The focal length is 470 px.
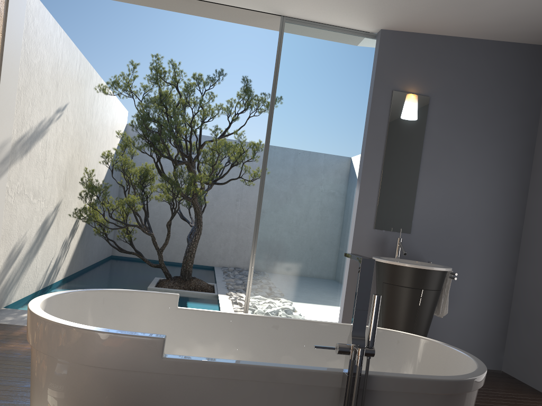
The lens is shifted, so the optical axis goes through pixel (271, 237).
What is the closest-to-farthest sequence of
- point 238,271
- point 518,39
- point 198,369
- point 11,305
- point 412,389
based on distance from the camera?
point 198,369 < point 412,389 < point 518,39 < point 11,305 < point 238,271

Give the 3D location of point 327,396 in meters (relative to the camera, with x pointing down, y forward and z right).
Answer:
(0.62, 1.82, 0.22)

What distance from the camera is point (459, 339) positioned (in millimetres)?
4486

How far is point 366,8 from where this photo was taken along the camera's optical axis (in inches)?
151

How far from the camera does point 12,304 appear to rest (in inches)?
188

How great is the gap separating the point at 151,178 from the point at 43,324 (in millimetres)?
5906

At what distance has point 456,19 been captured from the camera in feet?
12.9

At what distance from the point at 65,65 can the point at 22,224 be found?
6.60ft

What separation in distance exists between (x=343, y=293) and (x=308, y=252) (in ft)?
1.64

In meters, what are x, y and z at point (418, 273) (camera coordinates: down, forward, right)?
(0.28, 3.66, 1.15)

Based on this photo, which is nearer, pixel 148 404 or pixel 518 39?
pixel 148 404

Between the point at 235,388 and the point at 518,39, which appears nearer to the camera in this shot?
the point at 235,388

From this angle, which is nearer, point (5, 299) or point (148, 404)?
point (148, 404)

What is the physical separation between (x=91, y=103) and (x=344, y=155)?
168 inches

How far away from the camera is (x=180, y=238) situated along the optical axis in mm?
9956

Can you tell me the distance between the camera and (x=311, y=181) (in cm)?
432

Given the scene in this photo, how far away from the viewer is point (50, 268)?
586 cm

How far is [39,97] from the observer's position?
4828mm

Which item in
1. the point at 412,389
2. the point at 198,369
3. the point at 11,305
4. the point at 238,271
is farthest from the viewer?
the point at 238,271

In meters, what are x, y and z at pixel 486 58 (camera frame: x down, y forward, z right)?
(-1.66, 4.36, 2.01)

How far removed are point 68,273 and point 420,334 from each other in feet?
16.5

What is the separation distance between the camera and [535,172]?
443 centimetres

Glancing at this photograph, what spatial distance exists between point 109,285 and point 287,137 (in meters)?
3.80
